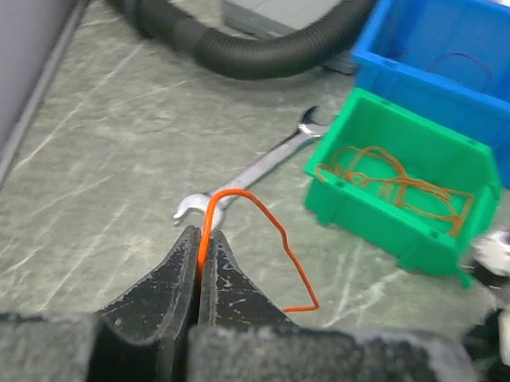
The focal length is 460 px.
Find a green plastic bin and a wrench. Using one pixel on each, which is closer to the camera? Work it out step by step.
Green plastic bin: at (443, 159), depth ≈ 46.0 cm
Wrench: at (310, 132), depth ≈ 52.1 cm
Compare the depths: 46.0 < 52.1
Closer to the camera: green plastic bin
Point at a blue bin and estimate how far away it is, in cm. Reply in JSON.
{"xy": [462, 58], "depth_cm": 54.5}
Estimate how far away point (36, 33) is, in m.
0.590
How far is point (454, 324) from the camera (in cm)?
42.3
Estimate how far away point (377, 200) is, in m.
0.397
